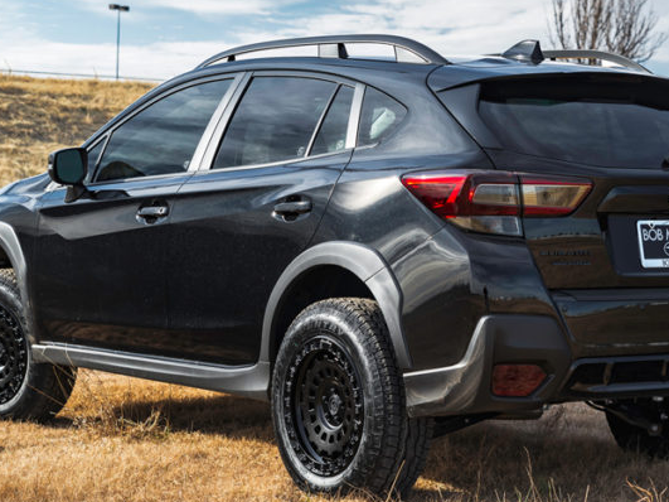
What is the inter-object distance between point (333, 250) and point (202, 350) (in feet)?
3.28

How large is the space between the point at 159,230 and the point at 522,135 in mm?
1802

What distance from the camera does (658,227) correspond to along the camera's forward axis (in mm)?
4026

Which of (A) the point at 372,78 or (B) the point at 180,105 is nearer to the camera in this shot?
(A) the point at 372,78

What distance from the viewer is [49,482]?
176 inches

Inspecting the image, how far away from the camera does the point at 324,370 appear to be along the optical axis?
433 cm

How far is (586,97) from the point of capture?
4.22 metres

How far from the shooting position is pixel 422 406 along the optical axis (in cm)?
392

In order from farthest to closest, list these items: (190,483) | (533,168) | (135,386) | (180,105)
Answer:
(135,386), (180,105), (190,483), (533,168)

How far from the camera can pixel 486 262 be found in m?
3.74

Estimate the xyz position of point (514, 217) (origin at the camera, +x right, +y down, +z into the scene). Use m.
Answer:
(0.58, -0.11, 3.79)

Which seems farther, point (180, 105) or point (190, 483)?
point (180, 105)

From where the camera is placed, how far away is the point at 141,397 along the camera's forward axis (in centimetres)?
679

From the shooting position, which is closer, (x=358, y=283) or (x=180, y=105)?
(x=358, y=283)

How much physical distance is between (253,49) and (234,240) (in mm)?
1018

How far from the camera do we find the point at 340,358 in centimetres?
419

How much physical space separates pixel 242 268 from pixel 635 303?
5.16ft

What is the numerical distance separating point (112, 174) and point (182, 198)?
0.78 metres

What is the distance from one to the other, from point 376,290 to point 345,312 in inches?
7.5

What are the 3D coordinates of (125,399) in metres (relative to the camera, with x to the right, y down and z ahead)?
(-1.19, 0.85, 6.75)

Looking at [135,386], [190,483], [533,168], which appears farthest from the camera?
[135,386]

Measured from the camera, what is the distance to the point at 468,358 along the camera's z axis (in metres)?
3.77

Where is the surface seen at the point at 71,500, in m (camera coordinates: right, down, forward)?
(-0.95, 0.90, 4.27)
